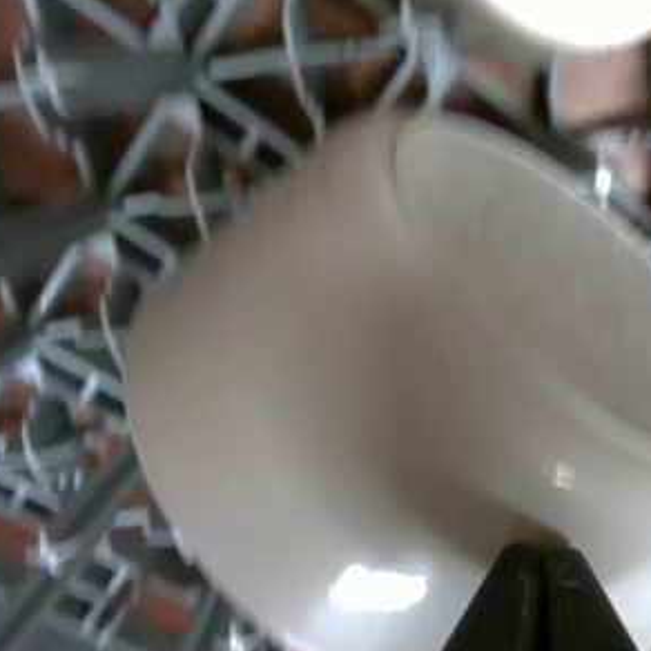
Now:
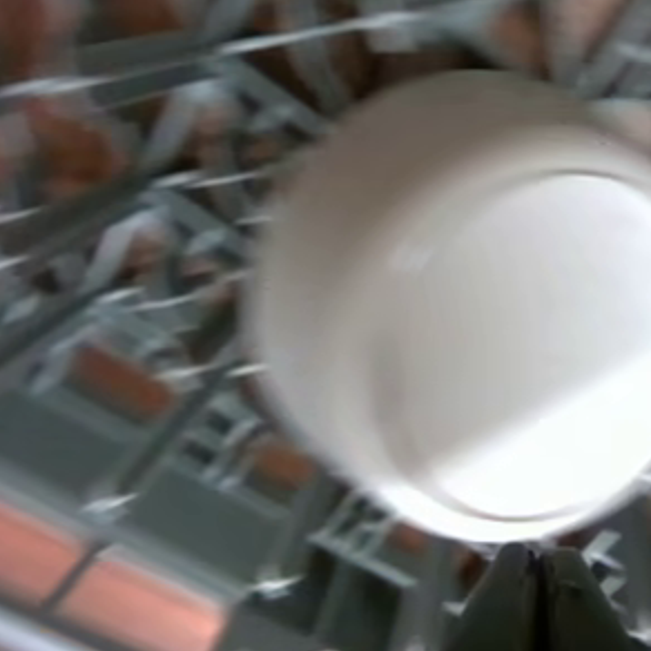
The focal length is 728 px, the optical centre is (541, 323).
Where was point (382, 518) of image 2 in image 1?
out of view
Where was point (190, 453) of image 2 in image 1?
[64, 610]
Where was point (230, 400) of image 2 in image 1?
[112, 551]
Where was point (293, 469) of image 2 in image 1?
[175, 618]
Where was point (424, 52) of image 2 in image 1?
hidden
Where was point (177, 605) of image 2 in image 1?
out of view
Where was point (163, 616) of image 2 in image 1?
out of view
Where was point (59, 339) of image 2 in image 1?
out of view
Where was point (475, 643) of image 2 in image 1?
on the gripper
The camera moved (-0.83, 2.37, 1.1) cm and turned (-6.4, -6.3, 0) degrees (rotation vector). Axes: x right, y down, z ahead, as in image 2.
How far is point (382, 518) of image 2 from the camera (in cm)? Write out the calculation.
Match in image 1: out of view, so can't triangulate
Depth ≈ 31.1 cm
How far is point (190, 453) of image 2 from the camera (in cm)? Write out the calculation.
Match in image 1: (64, 610)
Lens distortion: too large to triangulate
Depth ≈ 29.5 cm
